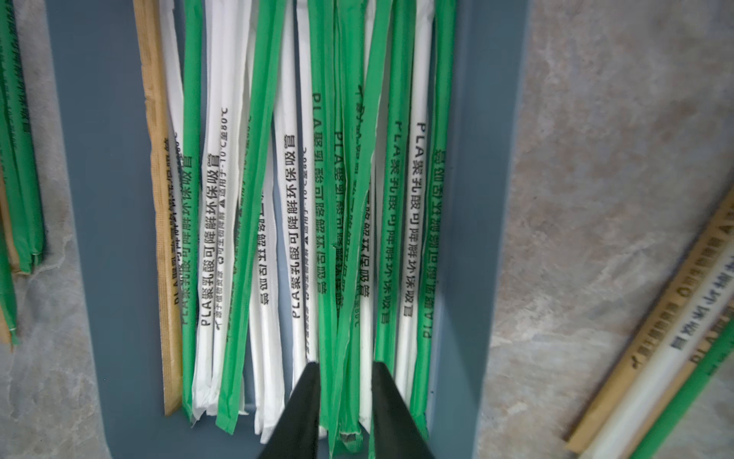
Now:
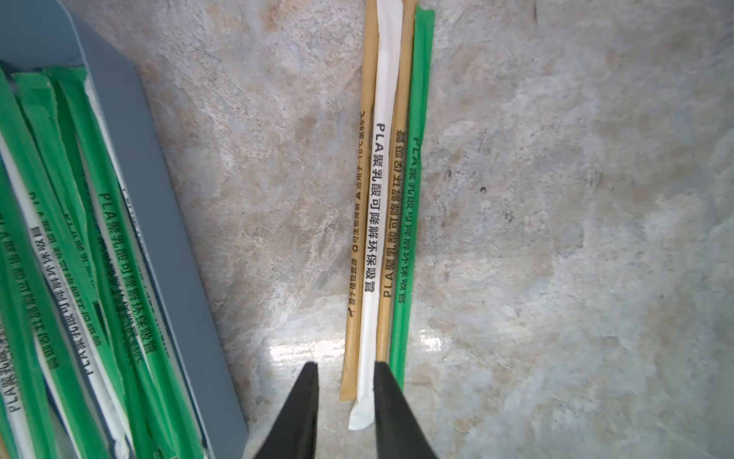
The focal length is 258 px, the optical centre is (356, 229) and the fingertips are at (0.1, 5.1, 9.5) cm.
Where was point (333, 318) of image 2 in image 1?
[591, 357]
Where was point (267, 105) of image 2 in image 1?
[635, 70]
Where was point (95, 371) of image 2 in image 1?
[302, 316]
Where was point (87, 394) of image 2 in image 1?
[287, 339]
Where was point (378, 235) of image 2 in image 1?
[726, 287]
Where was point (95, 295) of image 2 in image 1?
[338, 237]
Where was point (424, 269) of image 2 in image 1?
out of view
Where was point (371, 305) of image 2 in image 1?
[669, 365]
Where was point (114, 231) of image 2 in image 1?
[396, 171]
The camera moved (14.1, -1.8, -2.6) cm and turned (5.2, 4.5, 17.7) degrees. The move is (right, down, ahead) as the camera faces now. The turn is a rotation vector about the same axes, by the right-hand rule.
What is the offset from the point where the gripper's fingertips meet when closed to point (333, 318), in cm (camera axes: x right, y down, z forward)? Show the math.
Same point in image 1: (591, 357)
Lens distortion: small
With the camera's turn undone = (591, 357) rotated by (-5.2, -4.5, -17.7) degrees = (593, 303)
Parallax in x = 593 - 333 = 260 px
Pixels from centre = 593 - 356 = 237 px
Depth = (focal length × move right - pixels from centre × move ahead) / parallax = (258 × 14.1 - 237 × (-2.6)) / 260 = (3637.8 - (-616.2)) / 260 = 4254 / 260 = 16.4 cm
Right of the camera ≈ -1.5 cm
Down from the camera ≈ 5.3 cm
Offset = (right, down, depth) - fingertips = (-1.5, 5.3, 16.4) - (0.1, 5.1, 9.5) = (-1.6, 0.2, 6.9) cm
Would the fingertips close on that exact spot? no
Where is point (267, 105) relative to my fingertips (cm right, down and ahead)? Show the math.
Same point in image 1: (635, 70)
Lens distortion: small
With the camera's turn undone = (635, 70) rotated by (-5.2, -4.5, -17.7) degrees = (532, 46)
Parallax in x = 532 - 267 = 265 px
Pixels from centre = 532 - 356 = 176 px
Depth = (focal length × move right - pixels from centre × move ahead) / parallax = (258 × 14.1 - 176 × (-2.6)) / 265 = (3637.8 - (-457.6)) / 265 = 4095.4 / 265 = 15.5 cm
Right of the camera ≈ -5.3 cm
Down from the camera ≈ -6.9 cm
Offset = (right, down, depth) - fingertips = (-5.3, -6.9, 15.5) - (0.1, 5.1, 9.5) = (-5.4, -12.0, 6.0) cm
Would the fingertips close on that exact spot? no
